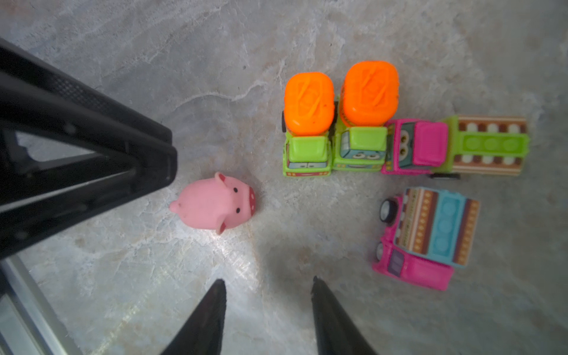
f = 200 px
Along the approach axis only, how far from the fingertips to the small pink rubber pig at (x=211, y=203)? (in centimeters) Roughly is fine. 4
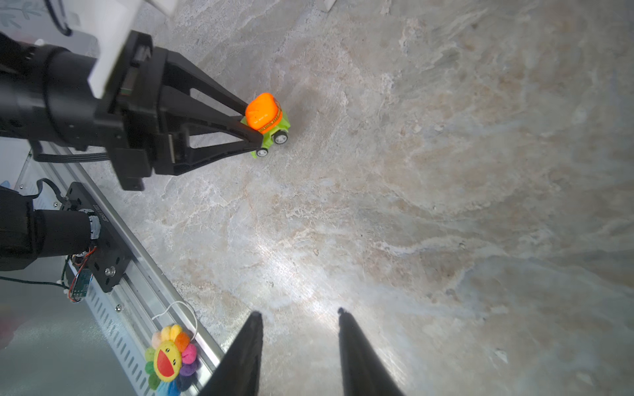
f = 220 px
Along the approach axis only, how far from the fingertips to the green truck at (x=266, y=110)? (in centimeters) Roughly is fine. 13
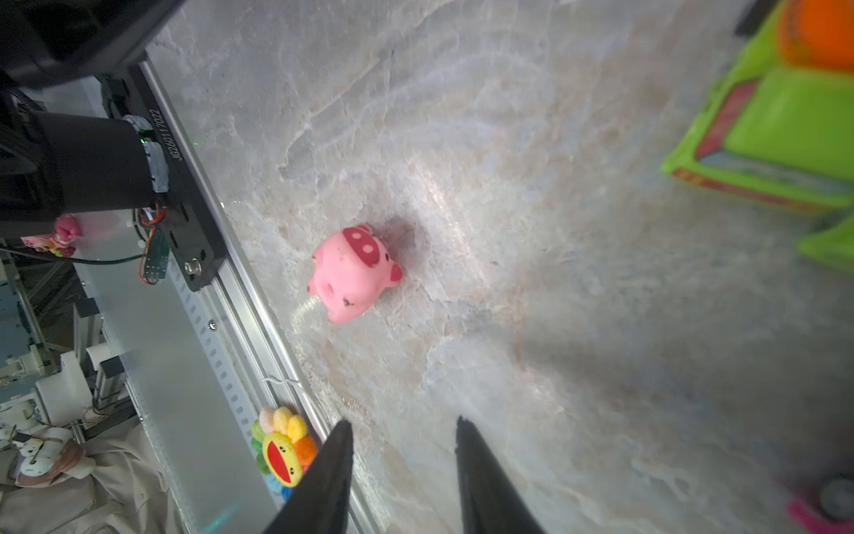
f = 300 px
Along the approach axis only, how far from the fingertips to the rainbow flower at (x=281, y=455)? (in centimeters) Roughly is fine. 7
